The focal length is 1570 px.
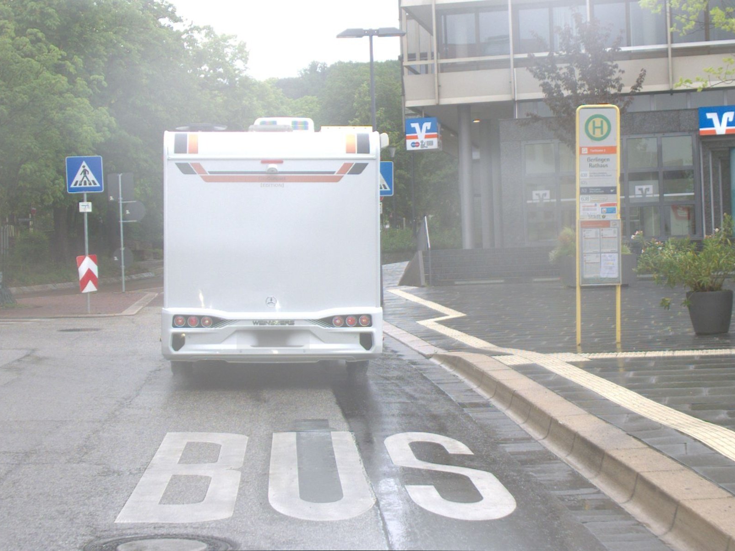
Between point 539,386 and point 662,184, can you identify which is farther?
point 662,184

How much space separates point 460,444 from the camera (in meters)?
12.1

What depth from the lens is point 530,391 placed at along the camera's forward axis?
1422 centimetres

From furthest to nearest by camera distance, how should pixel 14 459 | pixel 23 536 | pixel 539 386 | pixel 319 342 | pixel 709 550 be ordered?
pixel 319 342 → pixel 539 386 → pixel 14 459 → pixel 23 536 → pixel 709 550

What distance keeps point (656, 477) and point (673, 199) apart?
3797 cm

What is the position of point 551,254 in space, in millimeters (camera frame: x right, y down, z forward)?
(4856, -561, 41520)

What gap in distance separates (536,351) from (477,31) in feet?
115

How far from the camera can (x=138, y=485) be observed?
10.0 m

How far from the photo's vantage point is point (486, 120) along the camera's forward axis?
5550 cm

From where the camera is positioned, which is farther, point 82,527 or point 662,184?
point 662,184

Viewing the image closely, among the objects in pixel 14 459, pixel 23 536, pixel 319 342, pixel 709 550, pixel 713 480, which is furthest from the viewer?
pixel 319 342

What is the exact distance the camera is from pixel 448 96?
51656 mm

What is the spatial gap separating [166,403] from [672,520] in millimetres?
7348

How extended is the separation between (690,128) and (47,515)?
39406mm

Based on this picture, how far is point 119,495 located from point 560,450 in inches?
143

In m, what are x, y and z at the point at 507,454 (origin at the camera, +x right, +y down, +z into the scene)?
(1.02, 1.29, 11.46)

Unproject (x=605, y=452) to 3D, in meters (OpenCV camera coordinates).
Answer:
(1.60, 1.18, 10.61)

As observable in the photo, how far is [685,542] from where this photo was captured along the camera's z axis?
7.99 metres

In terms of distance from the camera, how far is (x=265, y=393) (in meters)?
15.6

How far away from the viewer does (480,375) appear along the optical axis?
56.2ft

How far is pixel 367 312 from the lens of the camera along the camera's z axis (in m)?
15.7

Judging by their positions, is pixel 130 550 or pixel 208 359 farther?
pixel 208 359

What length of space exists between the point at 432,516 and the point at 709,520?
1.65 m
